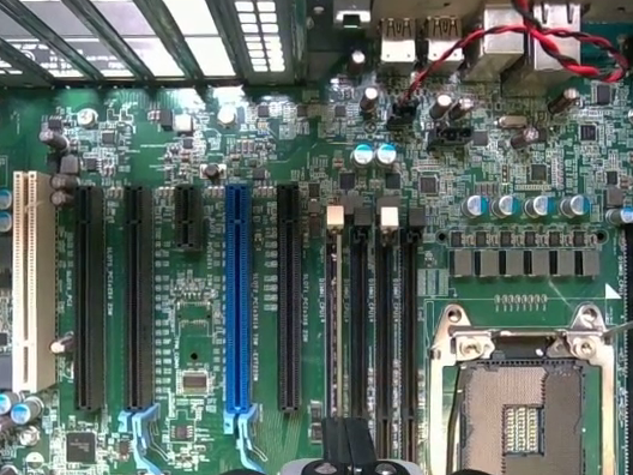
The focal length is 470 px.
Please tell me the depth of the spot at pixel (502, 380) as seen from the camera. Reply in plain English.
Somewhere near 192 millimetres.

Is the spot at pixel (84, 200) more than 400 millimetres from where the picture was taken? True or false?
False

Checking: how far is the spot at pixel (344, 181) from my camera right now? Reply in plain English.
I'd say 197 millimetres.

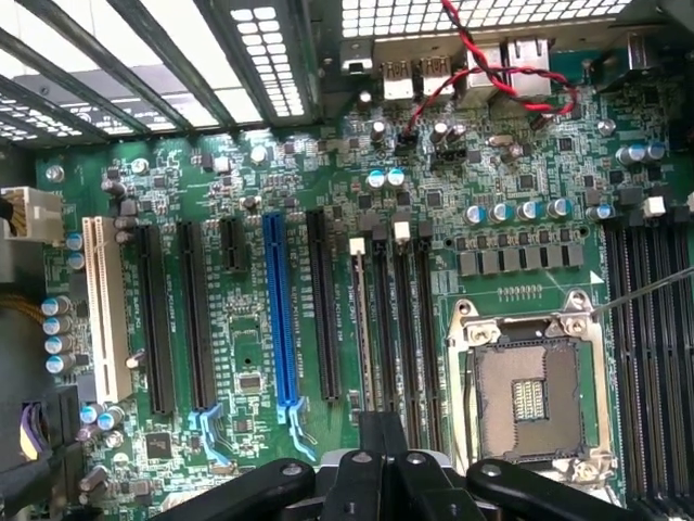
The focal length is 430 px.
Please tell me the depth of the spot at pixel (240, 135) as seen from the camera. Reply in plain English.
Somewhere near 208 millimetres.

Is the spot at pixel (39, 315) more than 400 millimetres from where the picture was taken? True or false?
False

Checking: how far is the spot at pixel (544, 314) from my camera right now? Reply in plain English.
I'd say 206 millimetres.

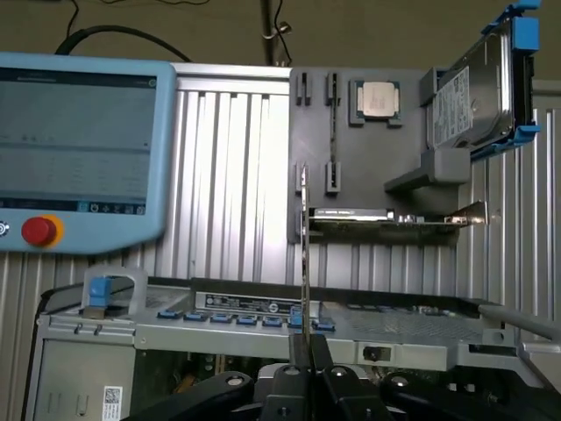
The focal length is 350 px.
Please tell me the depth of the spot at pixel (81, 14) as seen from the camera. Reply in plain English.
Somewhere near 1319 millimetres.

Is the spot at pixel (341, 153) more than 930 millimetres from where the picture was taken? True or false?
False

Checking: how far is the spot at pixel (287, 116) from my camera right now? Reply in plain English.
I'd say 431 millimetres.

